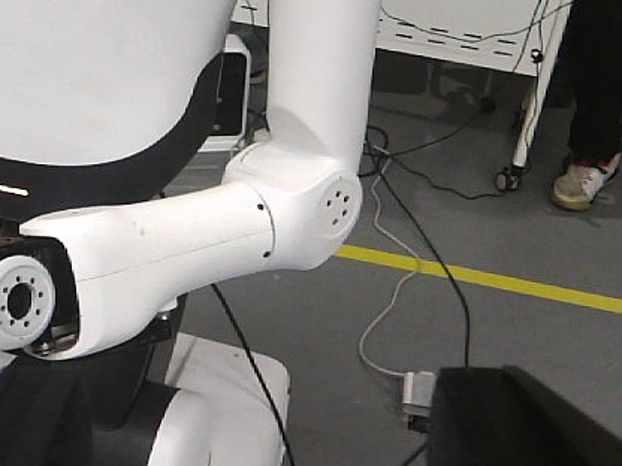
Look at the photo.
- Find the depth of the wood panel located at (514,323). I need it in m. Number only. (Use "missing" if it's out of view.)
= missing
- Where in the image do you see a grey floor, and how far from the camera (in m)? (Use "missing" if it's out of view.)
= (558,217), 2.23 m
- From where this photo was taken, how far away is the point at (483,463)? I need it in m. Number only.
= 0.10
- Please determine whether the point at (120,363) is closer to the camera than the point at (422,199).
= yes
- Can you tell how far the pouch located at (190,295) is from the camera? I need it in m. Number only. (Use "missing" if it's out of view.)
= missing
